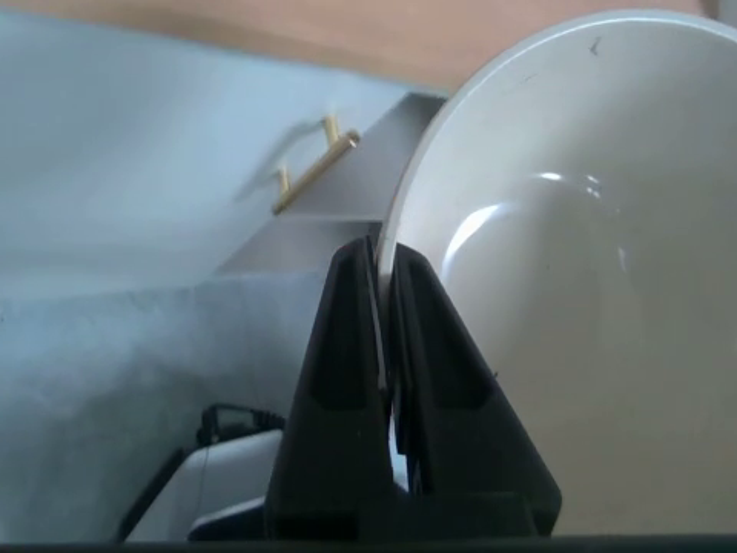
Between the spot at pixel x=180, y=387 and the spot at pixel x=45, y=145, the one lying at greater depth is the spot at pixel x=180, y=387.
The spot at pixel x=188, y=420 lies at roughly 87.7 centimetres from the camera.
Out of the spot at pixel x=315, y=198 and the spot at pixel x=195, y=426, closest to the camera is the spot at pixel x=315, y=198.
